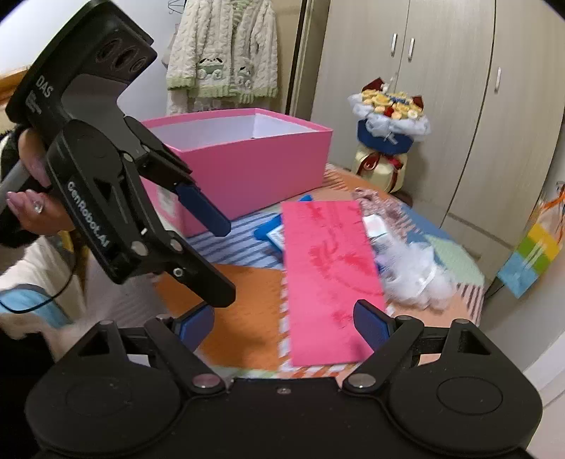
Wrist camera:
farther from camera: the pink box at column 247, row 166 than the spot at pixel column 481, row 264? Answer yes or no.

no

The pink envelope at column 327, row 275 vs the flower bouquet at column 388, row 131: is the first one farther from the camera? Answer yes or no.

no

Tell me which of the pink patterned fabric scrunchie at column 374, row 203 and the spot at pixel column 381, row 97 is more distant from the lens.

spot at pixel column 381, row 97

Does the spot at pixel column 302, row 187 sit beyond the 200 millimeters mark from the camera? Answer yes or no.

yes

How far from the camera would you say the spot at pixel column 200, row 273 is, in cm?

13.4

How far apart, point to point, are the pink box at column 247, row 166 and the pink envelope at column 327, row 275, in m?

0.171

